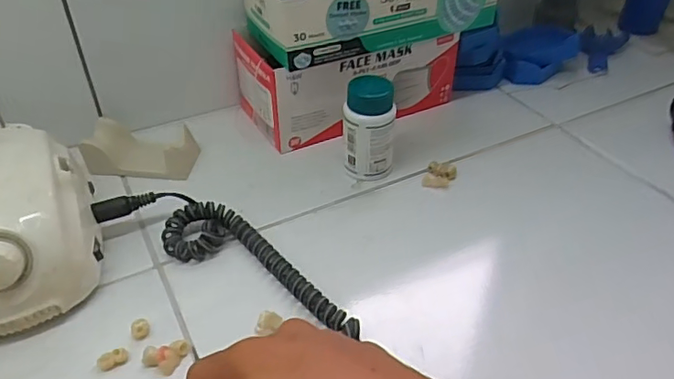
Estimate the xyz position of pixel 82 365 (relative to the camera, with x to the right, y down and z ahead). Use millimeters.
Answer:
(-158, 109, 339)

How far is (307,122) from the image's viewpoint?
0.507m

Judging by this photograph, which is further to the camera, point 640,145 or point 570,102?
point 570,102

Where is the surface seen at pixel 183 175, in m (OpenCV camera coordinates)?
(-0.137, -0.013, 0.488)

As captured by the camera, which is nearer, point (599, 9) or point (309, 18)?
point (309, 18)

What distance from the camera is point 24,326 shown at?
1.146 feet

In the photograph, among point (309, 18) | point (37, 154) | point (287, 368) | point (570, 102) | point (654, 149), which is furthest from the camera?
point (570, 102)

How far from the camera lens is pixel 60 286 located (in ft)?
1.171

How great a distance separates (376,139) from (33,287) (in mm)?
274

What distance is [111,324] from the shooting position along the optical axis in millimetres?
363

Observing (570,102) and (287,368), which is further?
(570,102)

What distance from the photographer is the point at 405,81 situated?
0.535 metres

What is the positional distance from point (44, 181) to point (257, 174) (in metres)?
0.176

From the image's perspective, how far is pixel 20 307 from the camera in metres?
0.346

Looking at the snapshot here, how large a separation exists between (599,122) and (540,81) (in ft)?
0.287

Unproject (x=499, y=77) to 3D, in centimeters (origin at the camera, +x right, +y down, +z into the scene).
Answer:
(18.3, -12.6, 61.5)

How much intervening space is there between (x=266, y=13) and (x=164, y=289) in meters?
0.238

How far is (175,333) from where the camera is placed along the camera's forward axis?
36.1 centimetres

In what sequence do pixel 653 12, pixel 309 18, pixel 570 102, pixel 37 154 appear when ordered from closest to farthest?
pixel 37 154 → pixel 309 18 → pixel 570 102 → pixel 653 12

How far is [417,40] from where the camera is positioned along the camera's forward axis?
19.79 inches

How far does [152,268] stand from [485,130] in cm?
33.8

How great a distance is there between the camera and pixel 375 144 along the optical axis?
461mm

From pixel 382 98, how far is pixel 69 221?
25.2cm
